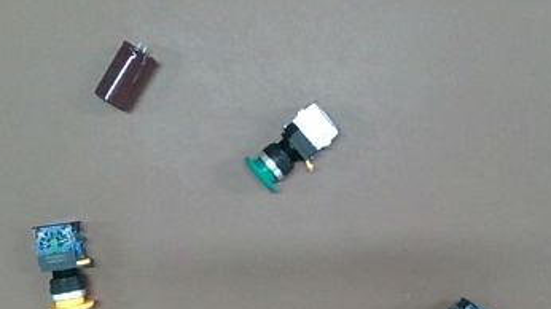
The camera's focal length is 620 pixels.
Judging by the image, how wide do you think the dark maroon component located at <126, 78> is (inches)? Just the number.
1.3
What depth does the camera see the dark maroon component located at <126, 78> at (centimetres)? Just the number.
50.6
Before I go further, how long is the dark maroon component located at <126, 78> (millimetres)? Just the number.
55
